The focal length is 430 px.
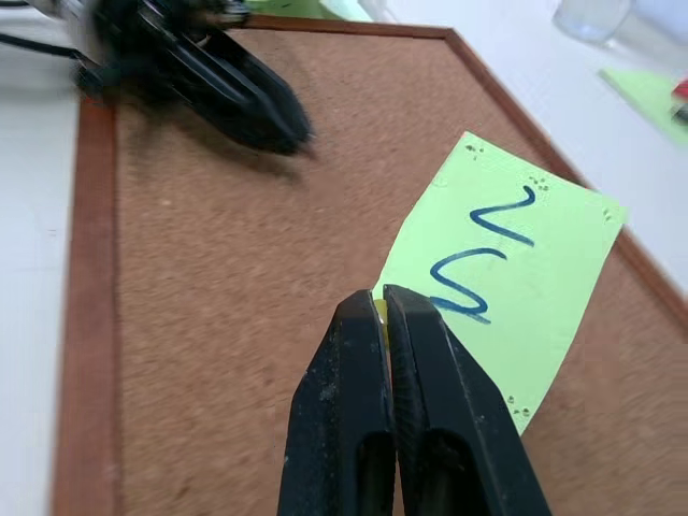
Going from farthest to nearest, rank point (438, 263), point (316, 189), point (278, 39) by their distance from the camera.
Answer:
point (278, 39), point (316, 189), point (438, 263)

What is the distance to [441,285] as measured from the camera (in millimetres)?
124

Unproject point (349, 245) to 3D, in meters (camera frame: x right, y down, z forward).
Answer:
(0.005, -0.007, 0.206)

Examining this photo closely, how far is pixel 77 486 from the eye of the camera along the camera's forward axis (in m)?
0.125

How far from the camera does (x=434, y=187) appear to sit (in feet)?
0.479

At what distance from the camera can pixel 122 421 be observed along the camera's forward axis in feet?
0.451

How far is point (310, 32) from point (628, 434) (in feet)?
1.053

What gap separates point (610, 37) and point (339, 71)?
1.311 ft

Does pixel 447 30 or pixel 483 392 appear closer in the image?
pixel 483 392

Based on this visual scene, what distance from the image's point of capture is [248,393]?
0.153 metres

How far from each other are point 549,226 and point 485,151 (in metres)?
0.039

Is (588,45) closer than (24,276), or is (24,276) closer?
(24,276)

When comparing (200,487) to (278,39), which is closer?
(200,487)

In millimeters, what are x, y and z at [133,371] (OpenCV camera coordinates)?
(-72, 39, 147)

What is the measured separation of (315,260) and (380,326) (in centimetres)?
12.0

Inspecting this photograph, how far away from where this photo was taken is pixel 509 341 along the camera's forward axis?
0.115 meters

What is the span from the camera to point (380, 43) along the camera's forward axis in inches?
13.32

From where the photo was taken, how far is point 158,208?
0.628 feet

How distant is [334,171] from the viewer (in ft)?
0.770

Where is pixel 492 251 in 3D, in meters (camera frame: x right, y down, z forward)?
(0.046, -0.003, 0.127)

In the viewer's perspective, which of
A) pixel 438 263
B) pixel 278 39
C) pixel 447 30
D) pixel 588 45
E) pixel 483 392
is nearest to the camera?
pixel 483 392

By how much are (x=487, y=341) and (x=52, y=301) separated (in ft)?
0.506

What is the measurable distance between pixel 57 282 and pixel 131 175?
61mm
